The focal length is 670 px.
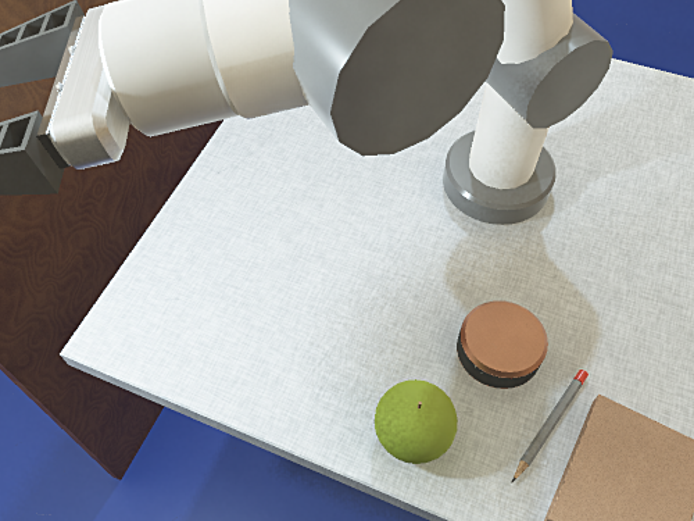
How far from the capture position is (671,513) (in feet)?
1.919

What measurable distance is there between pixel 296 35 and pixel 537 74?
14.00 inches

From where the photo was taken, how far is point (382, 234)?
776 mm

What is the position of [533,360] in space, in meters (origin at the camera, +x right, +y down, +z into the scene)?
(0.179, 0.096, 0.650)

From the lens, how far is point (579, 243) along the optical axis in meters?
0.768

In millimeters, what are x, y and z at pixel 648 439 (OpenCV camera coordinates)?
(276, 164, 621)

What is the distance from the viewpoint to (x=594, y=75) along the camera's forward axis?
0.643 metres

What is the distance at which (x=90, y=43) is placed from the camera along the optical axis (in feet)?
1.161

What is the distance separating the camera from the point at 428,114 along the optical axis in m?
0.343

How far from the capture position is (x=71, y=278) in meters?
0.890

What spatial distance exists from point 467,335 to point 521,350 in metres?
0.053

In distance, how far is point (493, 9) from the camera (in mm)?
310
